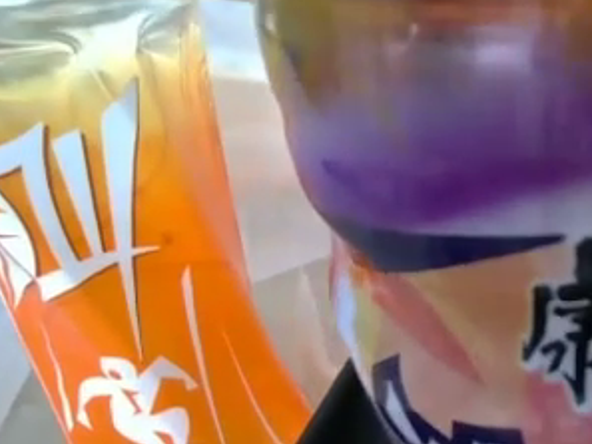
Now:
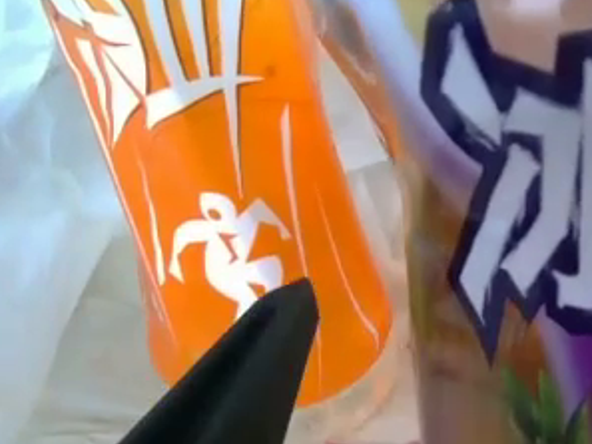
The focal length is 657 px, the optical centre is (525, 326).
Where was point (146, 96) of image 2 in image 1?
[37, 278]
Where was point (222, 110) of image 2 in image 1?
[117, 281]
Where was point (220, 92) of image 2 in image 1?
[114, 266]
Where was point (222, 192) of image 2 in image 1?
[121, 356]
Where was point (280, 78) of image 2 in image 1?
[178, 244]
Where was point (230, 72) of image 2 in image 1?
[124, 246]
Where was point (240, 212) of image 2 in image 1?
[140, 371]
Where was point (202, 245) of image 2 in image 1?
[107, 398]
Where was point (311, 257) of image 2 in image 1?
[220, 400]
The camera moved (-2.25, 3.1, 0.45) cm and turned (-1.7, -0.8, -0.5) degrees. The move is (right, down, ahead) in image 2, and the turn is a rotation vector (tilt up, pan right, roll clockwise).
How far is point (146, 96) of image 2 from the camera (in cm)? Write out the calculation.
Match in image 1: (37, 278)
Lens distortion: small
Corrected for the turn = (37, 278) rotated by (1.7, 0.8, 0.5) degrees = (50, 255)
Disparity in y = 255 - 96 = 159 px
Pixels from centre = 255 - 326 = -71 px
Depth = (focal length × move down - pixels from centre × move ahead) / disparity = (657 × 3.1 - (-71) × 0.45) / 159 = (2036.7 - (-31.95)) / 159 = 2068.65 / 159 = 13.0 cm
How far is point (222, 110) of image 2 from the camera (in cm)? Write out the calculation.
Match in image 1: (117, 281)
Lens distortion: small
Corrected for the turn = (117, 281) rotated by (1.7, 0.8, 0.5) degrees = (129, 258)
Disparity in y = 258 - 110 = 148 px
Pixels from centre = 258 - 326 = -68 px
Depth = (focal length × move down - pixels from centre × move ahead) / disparity = (657 × 3.1 - (-68) × 0.45) / 148 = (2036.7 - (-30.6)) / 148 = 2067.3 / 148 = 14.0 cm
